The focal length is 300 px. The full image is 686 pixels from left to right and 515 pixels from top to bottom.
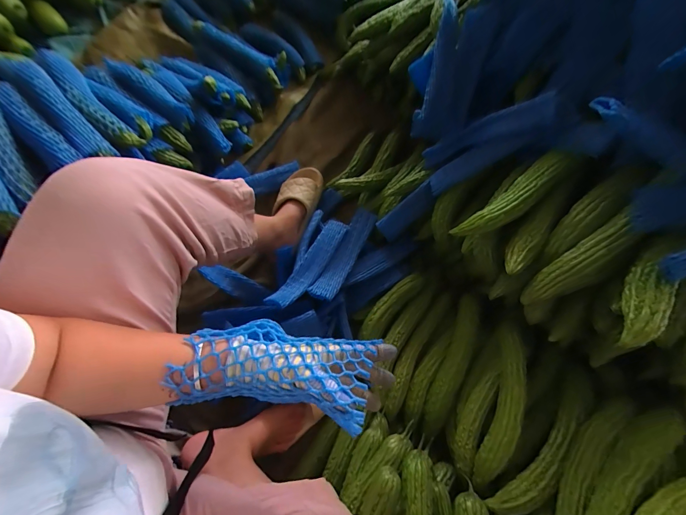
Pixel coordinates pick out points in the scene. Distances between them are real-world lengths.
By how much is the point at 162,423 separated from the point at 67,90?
1.977 feet

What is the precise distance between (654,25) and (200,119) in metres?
0.782

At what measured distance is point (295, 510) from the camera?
387 millimetres

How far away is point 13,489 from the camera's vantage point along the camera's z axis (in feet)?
0.598

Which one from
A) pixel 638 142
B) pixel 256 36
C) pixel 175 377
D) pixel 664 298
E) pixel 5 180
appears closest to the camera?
pixel 175 377

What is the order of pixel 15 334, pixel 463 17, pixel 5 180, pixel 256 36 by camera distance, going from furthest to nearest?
pixel 256 36, pixel 463 17, pixel 5 180, pixel 15 334

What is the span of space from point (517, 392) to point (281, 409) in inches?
16.54

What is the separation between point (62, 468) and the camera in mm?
205

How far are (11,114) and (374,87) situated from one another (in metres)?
0.760

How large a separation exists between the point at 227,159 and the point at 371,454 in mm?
778

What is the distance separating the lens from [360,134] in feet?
2.753

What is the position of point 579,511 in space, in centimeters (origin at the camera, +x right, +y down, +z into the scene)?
(30.6, 32.9, 39.2)

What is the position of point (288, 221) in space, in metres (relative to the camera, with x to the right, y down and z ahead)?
(-0.118, -0.078, 0.663)

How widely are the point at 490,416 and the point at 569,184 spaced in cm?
39.2

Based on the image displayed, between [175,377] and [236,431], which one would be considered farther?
[236,431]

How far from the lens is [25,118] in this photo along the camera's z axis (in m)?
0.506

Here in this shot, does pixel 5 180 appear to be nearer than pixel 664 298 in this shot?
No

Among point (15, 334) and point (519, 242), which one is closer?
point (15, 334)

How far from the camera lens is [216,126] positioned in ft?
2.413

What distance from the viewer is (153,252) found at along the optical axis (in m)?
0.341

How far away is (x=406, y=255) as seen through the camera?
2.224 feet

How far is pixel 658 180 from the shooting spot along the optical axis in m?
0.394

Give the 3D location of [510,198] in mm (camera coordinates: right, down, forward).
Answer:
(252, -89, 457)
